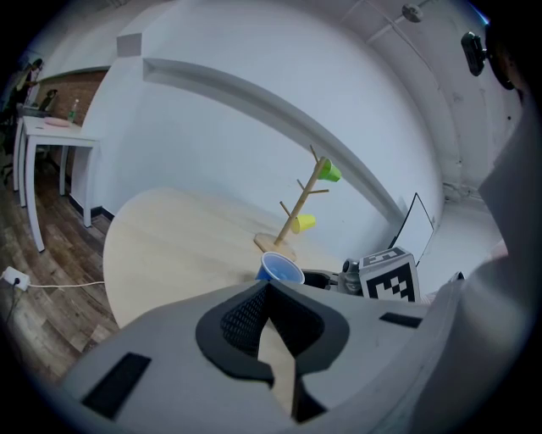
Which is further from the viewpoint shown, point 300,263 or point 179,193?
point 179,193

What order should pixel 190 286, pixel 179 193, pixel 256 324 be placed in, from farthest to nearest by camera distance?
1. pixel 179 193
2. pixel 190 286
3. pixel 256 324

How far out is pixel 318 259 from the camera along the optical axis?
0.509 meters

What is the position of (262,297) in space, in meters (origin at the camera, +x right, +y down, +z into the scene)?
(-0.005, 0.065, 0.089)

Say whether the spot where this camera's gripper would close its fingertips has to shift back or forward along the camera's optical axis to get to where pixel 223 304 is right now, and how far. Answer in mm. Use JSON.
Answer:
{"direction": "back", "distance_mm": 46}

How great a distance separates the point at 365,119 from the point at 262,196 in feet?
3.650

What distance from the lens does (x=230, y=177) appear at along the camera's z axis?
893 mm

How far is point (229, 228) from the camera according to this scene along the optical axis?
0.399 m

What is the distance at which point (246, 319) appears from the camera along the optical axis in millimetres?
69

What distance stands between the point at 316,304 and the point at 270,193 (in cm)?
94.1

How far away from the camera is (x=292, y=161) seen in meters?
0.940

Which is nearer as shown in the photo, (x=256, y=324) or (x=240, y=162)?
(x=256, y=324)

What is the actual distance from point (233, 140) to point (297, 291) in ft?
3.208

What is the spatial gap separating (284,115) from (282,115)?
1.3 cm

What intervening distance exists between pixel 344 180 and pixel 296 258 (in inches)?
38.82

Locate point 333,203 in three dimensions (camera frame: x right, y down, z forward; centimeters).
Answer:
(59.2, -8.7, 110.7)

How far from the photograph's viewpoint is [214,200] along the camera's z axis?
1.980 feet

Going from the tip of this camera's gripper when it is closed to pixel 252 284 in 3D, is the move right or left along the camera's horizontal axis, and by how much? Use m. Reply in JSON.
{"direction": "left", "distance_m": 0.021}

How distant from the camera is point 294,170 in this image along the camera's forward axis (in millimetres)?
963

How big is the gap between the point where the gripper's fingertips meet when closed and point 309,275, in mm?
128

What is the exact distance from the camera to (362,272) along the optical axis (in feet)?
0.355

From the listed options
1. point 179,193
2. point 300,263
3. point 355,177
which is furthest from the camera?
point 355,177

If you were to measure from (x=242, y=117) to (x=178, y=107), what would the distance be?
1.679 ft

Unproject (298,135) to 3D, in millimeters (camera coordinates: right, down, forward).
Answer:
(228, -603, 886)

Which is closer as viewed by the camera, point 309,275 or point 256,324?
point 256,324

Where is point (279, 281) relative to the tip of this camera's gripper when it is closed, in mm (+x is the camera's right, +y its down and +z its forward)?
(0, 3, -12)

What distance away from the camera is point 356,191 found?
43.84 inches
